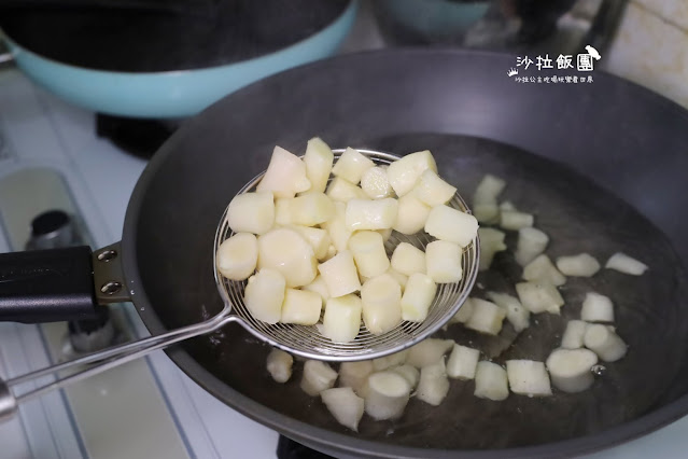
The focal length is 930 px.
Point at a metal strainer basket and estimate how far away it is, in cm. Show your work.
Pixel: (365, 339)
Endpoints: (223, 311), (473, 283)
Size in the image = √((473 − 223)² + (311 − 283)²) = 252 px
Real size ≈ 13.4 cm
Depth = focal length × real size / size in the image = 930 × 13.4 / 252 = 49.5 cm
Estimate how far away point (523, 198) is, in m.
0.607
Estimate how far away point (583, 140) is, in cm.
61.3
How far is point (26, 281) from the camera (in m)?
0.436
